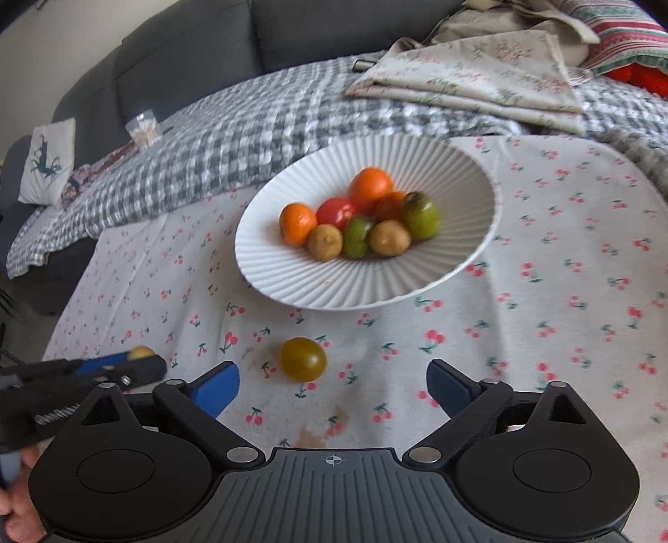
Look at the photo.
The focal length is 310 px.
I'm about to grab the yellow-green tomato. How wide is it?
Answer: Best guess: 32 millimeters.
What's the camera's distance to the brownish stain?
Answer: About 175 millimeters from the camera.
